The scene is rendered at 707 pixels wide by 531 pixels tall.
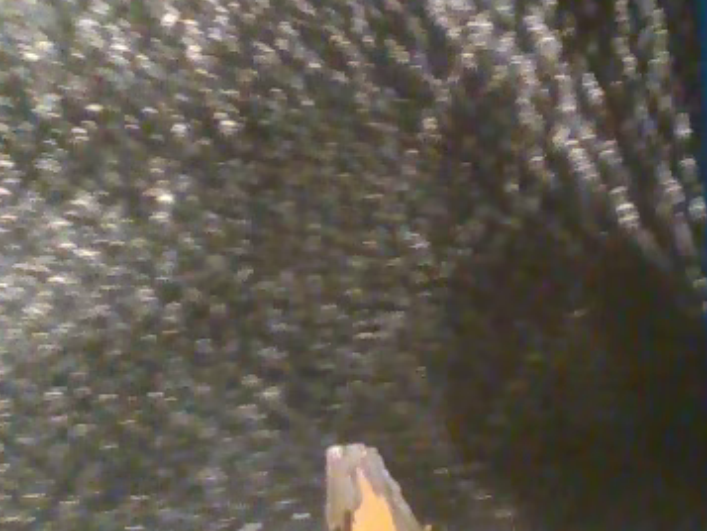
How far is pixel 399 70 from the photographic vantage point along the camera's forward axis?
0.335 m

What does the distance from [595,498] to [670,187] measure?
9.8 centimetres

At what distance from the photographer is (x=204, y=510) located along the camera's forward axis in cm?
30.6

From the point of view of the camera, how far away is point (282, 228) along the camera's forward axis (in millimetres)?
320

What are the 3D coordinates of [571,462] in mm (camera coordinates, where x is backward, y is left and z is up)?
(-350, -64, -58)

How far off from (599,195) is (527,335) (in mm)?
49

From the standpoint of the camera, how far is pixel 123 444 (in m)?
0.300

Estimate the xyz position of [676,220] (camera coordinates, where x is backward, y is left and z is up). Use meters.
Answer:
(-0.370, -0.100, 0.014)

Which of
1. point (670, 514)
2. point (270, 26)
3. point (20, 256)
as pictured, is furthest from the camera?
point (670, 514)

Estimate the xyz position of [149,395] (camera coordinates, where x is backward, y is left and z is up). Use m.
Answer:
(-0.303, 0.051, -0.033)

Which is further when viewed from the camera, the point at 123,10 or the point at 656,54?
the point at 656,54

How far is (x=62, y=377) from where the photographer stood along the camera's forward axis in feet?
0.967

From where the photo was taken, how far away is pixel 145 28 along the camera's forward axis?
0.308 m

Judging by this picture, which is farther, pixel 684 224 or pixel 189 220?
pixel 684 224

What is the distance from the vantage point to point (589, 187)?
1.170 feet

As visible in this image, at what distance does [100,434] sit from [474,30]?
0.498 feet

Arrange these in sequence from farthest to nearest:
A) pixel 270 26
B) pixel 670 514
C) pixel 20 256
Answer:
pixel 670 514, pixel 270 26, pixel 20 256

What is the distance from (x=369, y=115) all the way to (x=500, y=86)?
0.042 meters

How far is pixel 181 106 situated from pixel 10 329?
70 millimetres

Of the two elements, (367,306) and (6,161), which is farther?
(367,306)

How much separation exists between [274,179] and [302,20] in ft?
0.141

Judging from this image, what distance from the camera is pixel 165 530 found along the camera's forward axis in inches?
11.88

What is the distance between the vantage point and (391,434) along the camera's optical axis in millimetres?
328
